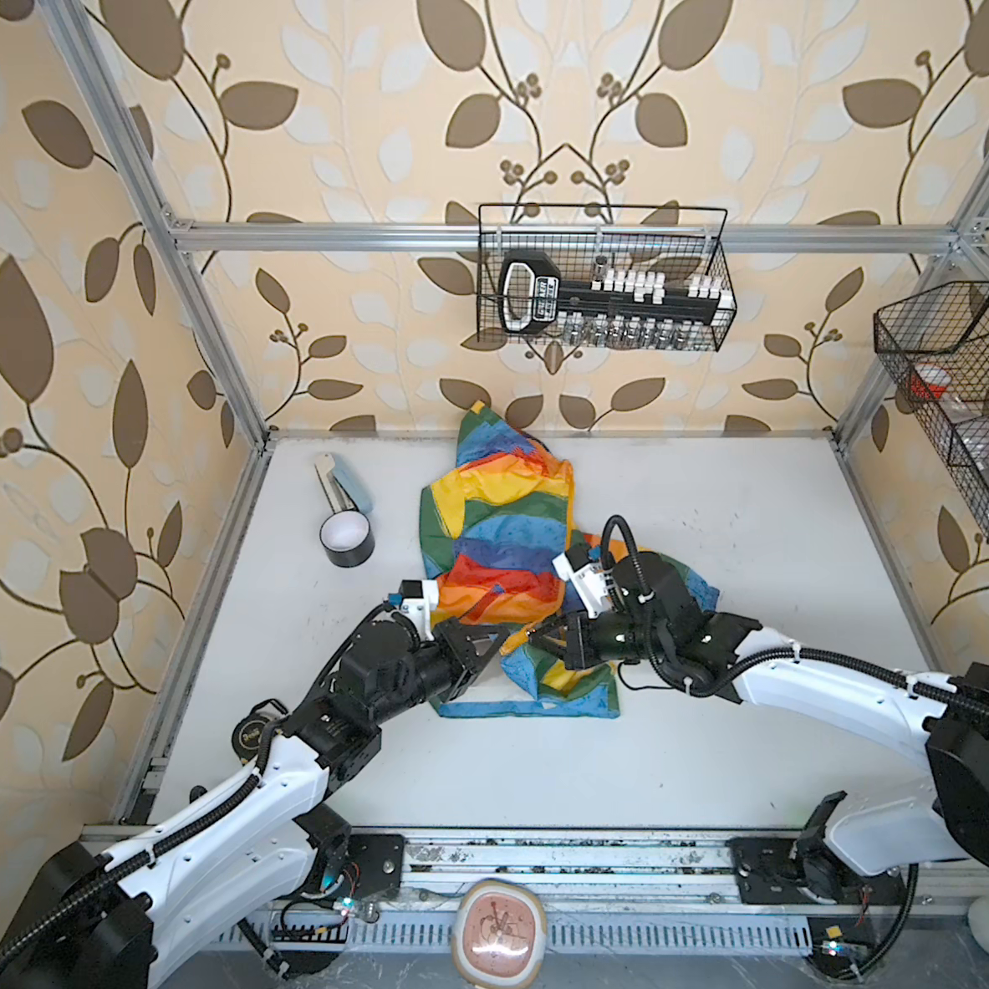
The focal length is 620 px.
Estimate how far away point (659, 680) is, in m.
0.648
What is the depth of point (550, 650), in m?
0.779
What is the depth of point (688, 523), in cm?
109.5
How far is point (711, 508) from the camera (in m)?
1.112
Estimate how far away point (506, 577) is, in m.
0.972
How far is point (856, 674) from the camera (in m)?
0.515
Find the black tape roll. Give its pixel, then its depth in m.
(346, 537), 1.077 m
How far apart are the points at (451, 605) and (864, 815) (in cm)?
58.8
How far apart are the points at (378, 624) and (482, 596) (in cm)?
35.0
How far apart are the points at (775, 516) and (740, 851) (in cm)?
56.9
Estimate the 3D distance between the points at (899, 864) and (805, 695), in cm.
20.6
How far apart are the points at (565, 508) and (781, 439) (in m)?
0.494
